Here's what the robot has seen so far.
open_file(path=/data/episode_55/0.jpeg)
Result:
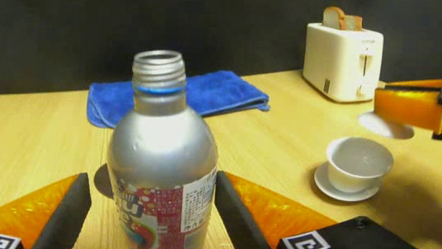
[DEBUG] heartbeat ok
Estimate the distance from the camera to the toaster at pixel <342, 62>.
49.1 cm
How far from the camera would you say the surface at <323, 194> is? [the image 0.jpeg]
28.3 cm
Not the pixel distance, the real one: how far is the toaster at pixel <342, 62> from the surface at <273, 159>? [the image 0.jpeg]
30.0 cm
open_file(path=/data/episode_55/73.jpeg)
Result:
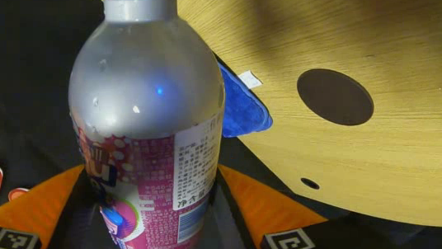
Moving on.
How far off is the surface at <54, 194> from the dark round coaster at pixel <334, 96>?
30.9 cm
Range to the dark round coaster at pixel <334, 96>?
31.0 cm
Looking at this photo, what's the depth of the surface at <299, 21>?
23.8 cm
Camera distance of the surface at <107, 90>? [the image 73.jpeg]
7.6 cm
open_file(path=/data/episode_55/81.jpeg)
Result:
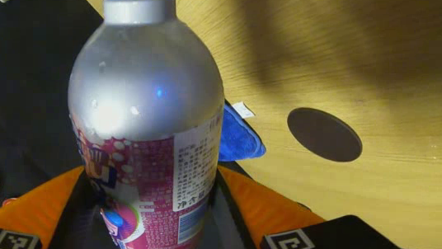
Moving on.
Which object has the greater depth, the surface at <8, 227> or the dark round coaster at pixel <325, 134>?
the dark round coaster at pixel <325, 134>
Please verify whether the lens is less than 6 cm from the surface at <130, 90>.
no
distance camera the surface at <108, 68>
7.5 cm
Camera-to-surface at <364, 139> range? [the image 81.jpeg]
26.7 cm
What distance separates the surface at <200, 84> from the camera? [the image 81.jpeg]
8.8 cm
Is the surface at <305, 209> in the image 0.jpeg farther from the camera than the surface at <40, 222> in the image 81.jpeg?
yes
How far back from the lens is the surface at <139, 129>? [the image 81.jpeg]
8.1 cm
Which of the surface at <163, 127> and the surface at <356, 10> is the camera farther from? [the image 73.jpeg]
the surface at <356, 10>
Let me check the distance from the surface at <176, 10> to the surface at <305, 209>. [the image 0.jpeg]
49.0 cm
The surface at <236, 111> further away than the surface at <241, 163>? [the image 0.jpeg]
yes
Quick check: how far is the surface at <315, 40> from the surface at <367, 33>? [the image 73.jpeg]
6.0 cm
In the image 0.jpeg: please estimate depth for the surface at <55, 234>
8.7 cm
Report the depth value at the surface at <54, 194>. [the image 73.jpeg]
9.9 cm
